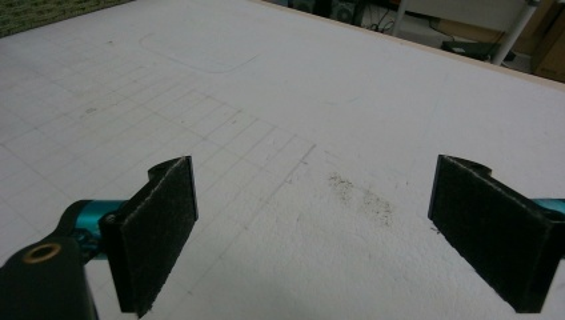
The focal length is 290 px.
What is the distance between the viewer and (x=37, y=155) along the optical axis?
0.21 meters

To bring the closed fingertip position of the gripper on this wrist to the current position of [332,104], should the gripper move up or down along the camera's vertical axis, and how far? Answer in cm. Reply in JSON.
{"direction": "up", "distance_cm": 6.0}

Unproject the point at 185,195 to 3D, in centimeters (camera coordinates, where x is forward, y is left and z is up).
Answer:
(9.2, 3.1, -1.1)

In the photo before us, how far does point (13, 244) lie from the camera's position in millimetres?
163

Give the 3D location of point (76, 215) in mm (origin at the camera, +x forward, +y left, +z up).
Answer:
(72, 52, -14)

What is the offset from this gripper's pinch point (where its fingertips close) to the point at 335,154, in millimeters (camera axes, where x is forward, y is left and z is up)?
(120, -34, 11)

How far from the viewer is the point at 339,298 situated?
0.15 m

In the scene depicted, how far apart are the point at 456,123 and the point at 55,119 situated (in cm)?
35.8

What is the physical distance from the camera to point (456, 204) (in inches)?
3.37

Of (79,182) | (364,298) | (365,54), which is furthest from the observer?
(365,54)

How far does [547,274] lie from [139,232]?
0.09 m

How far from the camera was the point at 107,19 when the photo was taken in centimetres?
40.5

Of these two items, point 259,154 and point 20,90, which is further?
point 20,90

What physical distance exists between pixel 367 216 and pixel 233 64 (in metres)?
0.23

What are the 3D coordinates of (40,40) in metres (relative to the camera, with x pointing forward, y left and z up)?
(0.346, 0.290, 0.143)

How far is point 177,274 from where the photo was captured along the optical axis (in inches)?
6.17

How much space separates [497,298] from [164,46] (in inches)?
15.43

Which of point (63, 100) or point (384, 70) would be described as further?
point (384, 70)

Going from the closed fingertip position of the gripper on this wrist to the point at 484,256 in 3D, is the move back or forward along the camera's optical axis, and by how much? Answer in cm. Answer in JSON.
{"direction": "back", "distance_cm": 3.8}

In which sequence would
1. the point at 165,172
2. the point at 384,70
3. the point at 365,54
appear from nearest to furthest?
the point at 165,172 → the point at 384,70 → the point at 365,54

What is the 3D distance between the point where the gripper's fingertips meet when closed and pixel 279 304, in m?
0.08

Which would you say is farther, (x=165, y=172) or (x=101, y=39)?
(x=101, y=39)

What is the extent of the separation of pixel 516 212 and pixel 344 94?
0.804 feet

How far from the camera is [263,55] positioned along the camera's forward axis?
13.75 inches

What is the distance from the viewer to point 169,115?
0.26 metres

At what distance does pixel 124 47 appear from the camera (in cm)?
34.6

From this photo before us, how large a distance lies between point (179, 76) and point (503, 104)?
0.34 m
